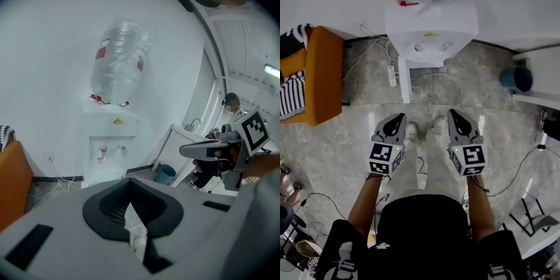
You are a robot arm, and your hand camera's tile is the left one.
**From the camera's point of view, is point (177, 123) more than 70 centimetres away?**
yes

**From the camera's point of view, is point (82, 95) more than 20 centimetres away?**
yes

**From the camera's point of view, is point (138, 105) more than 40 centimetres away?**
yes

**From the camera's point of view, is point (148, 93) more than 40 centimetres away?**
yes

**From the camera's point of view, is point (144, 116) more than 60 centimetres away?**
yes

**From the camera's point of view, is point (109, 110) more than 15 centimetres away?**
yes

